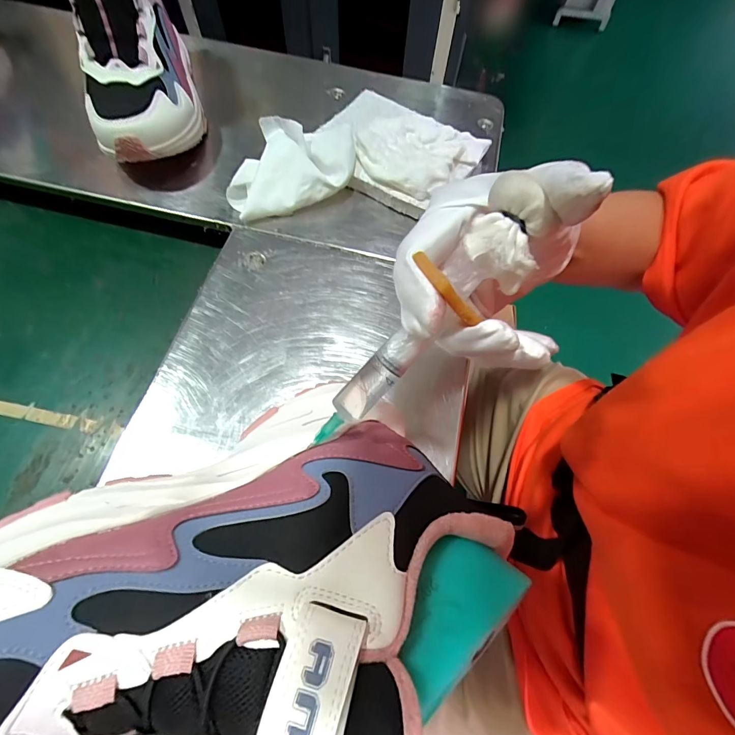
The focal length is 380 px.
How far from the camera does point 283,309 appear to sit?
32.2cm

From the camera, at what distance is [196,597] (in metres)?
0.130

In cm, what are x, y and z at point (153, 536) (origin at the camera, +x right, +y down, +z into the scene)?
(-7.9, 6.3, 14.4)

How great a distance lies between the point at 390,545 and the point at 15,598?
0.123m

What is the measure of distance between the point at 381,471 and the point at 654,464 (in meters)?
0.154

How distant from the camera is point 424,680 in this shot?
0.125m

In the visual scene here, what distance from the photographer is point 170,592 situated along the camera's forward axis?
0.427ft

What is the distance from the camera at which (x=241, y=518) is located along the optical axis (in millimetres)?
151

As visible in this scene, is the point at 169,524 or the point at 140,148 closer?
the point at 169,524

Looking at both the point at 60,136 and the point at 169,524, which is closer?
the point at 169,524

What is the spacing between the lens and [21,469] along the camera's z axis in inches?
11.47

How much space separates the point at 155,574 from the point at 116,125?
0.372 m

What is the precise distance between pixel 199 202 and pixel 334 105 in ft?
0.727

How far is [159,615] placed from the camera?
0.414ft

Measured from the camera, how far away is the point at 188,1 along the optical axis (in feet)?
4.210

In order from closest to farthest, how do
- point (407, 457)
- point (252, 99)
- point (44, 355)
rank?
point (407, 457) → point (44, 355) → point (252, 99)

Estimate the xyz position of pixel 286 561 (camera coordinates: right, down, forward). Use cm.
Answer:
(-2.9, 7.0, 13.9)

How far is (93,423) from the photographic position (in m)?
0.308

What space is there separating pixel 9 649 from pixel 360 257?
0.314m

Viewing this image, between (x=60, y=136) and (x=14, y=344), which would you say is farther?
(x=60, y=136)

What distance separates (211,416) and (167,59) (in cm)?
36.0

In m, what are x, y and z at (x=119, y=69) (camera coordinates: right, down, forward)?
(-0.221, -0.266, 0.342)

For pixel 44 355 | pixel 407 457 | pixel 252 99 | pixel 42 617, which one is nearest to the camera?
pixel 42 617
